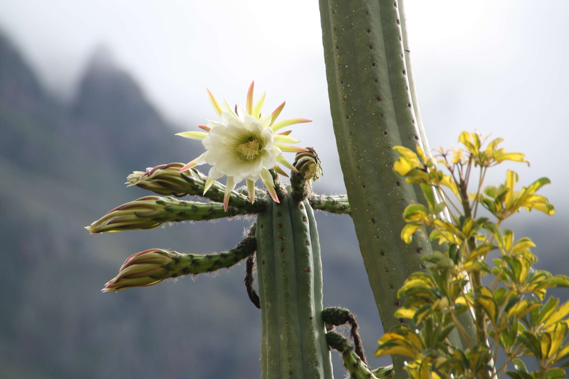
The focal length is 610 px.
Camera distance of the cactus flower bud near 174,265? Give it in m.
Close to 0.740 m.
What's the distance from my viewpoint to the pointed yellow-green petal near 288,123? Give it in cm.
Depth: 66.8 cm.
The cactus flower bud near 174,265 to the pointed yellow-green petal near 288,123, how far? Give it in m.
About 0.225 m apart.
